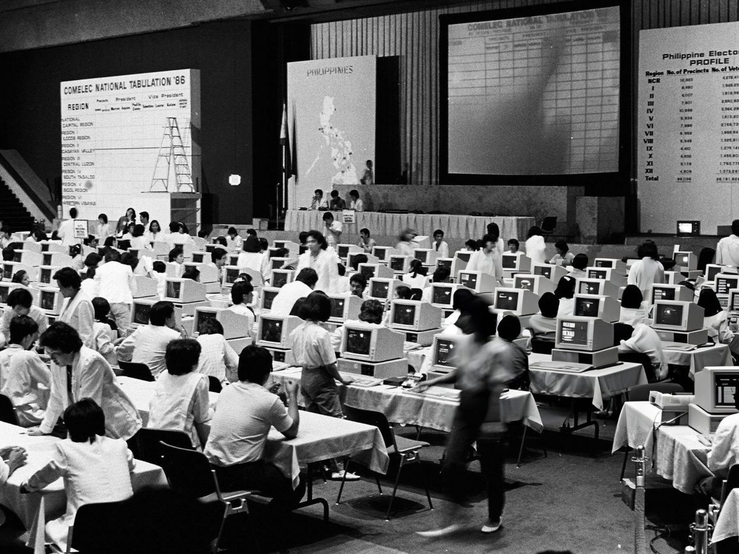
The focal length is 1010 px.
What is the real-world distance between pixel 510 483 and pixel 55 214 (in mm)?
23365

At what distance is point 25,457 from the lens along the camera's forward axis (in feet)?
16.9

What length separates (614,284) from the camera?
1147cm

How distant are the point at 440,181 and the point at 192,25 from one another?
22.5ft

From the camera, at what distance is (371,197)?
21594 mm

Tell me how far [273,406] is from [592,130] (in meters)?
15.8

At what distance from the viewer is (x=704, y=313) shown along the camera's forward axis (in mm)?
9519

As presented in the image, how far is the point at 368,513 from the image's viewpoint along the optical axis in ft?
21.3

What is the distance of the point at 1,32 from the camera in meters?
27.4

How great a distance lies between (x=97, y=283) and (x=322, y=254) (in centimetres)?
262

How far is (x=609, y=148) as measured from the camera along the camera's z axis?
65.3ft

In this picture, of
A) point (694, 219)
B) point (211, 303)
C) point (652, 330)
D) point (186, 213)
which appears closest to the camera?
point (652, 330)

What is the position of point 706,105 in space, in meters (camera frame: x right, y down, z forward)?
(6.36, -3.24, 19.04)

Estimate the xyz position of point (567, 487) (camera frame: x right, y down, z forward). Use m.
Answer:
(1.38, 1.46, 6.99)

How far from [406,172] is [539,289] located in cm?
1212

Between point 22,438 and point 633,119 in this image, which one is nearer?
point 22,438

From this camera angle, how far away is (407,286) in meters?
10.6

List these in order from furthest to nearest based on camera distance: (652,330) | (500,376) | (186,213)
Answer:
1. (186,213)
2. (652,330)
3. (500,376)

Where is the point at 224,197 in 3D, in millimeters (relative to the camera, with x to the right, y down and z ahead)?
(-3455, -1907, 24076)

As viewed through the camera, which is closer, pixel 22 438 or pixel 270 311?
pixel 22 438

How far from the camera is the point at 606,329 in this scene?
8.20 meters

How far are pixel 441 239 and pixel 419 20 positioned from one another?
7751 millimetres

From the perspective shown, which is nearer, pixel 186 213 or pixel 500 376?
pixel 500 376
